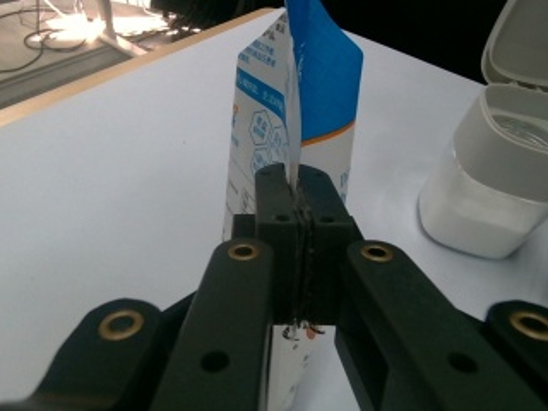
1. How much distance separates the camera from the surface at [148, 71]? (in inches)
about 16.2 in
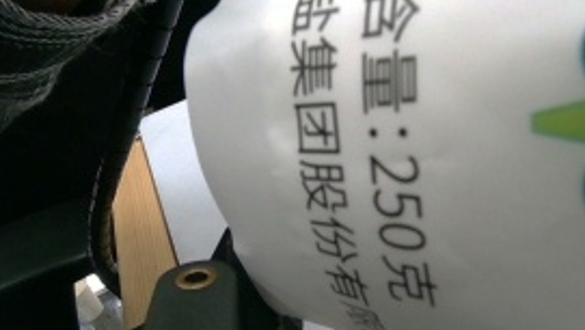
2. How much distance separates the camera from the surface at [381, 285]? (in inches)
about 2.6 in
